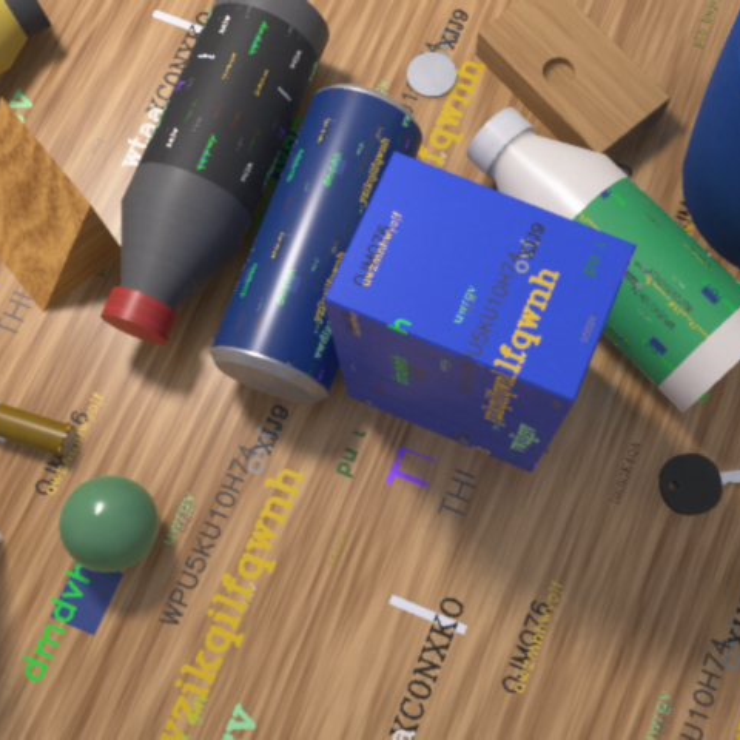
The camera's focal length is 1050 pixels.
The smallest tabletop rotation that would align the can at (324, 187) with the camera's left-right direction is 71°.
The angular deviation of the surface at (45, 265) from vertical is 41°.
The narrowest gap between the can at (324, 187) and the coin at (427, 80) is 31 mm.
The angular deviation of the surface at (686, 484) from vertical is 90°.
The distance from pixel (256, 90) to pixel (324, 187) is 56 mm.
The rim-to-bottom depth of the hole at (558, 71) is 5 mm.
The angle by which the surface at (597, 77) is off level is 0°.
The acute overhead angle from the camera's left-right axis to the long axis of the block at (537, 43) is 50°.
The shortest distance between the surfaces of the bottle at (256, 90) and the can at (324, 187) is 6 mm.
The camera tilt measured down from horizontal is 74°.
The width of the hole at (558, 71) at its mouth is 15 mm.
